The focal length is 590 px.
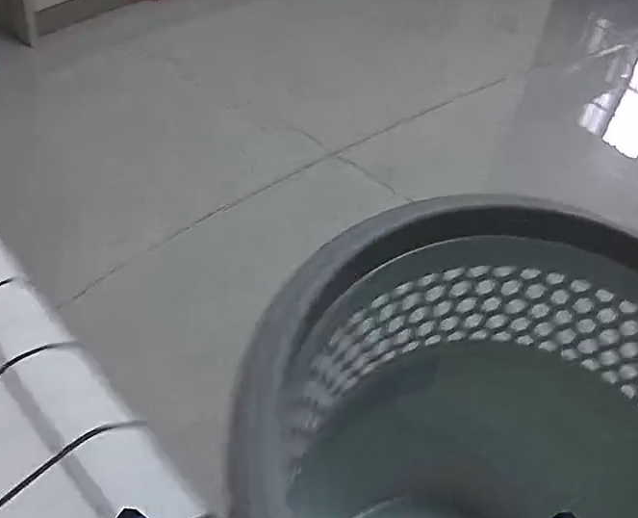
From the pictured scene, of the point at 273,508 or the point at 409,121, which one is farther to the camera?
the point at 409,121

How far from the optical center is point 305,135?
1.122 metres

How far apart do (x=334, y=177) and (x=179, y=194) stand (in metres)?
0.268

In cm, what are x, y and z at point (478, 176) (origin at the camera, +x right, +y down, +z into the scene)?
(29.7, -16.1, 108.0)

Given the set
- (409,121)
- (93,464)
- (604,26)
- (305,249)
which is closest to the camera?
(93,464)

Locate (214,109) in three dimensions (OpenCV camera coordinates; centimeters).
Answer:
(-21.2, -30.9, 116.7)

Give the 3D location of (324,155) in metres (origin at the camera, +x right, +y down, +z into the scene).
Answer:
(0.010, -0.191, 1.077)

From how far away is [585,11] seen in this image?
199.3 cm

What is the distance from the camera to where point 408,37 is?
1.510 metres

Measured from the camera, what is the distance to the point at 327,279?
0.215 metres

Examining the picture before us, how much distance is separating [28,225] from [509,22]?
1526 millimetres

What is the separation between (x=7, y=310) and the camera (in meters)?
0.222

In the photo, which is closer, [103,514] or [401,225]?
[103,514]

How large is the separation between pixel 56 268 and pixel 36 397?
2.364 ft

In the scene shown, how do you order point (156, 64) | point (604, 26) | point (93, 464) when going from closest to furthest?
point (93, 464) → point (156, 64) → point (604, 26)

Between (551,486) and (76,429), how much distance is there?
310 millimetres

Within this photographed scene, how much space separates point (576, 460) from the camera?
329mm

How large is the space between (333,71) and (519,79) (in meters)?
0.485

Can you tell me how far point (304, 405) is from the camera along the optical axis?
0.227 meters

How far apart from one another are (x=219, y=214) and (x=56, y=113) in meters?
0.507

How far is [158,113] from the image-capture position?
3.766 ft

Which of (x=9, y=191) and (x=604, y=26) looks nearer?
(x=9, y=191)

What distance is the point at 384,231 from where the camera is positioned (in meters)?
0.238
